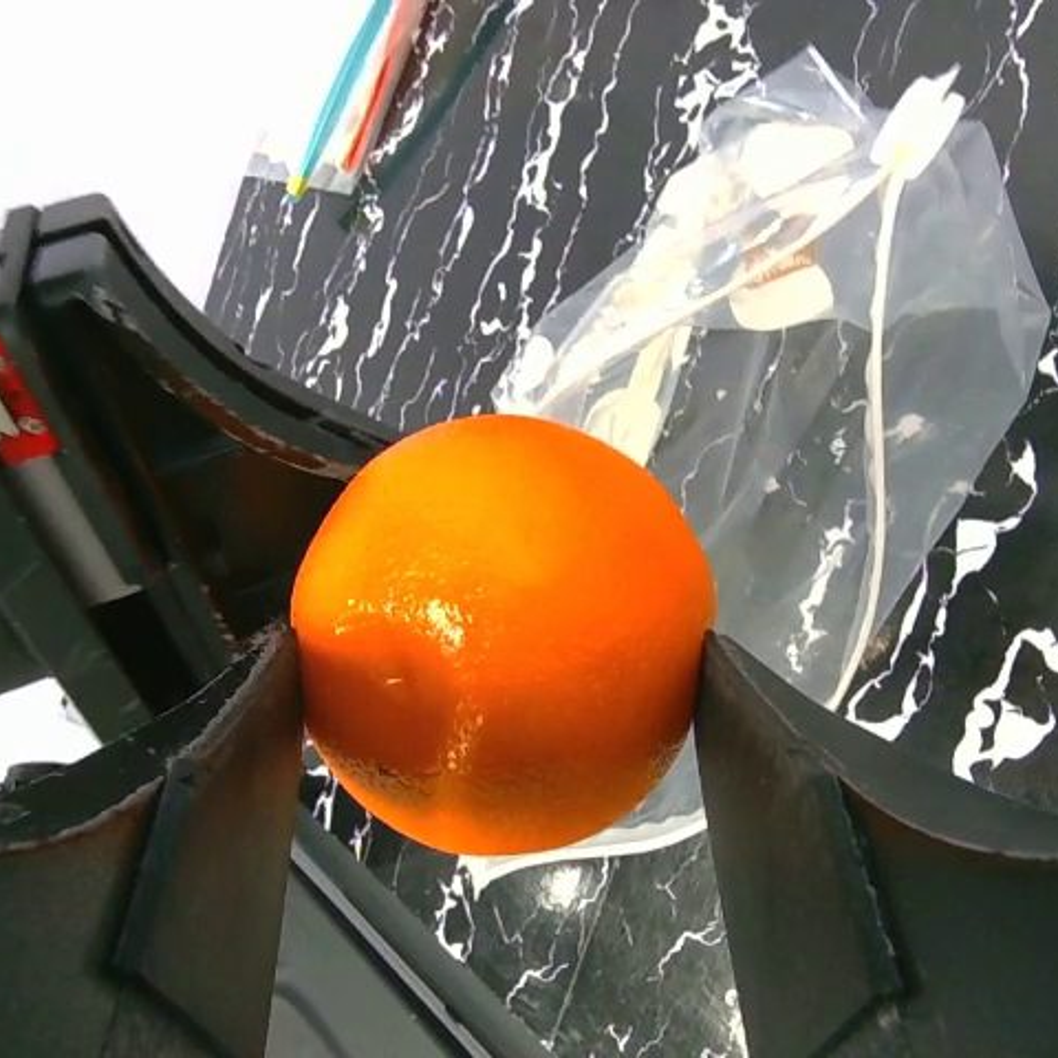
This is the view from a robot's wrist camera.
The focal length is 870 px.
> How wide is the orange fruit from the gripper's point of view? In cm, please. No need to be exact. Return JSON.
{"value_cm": 6}
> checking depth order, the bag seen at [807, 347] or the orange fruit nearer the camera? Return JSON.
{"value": "orange fruit"}
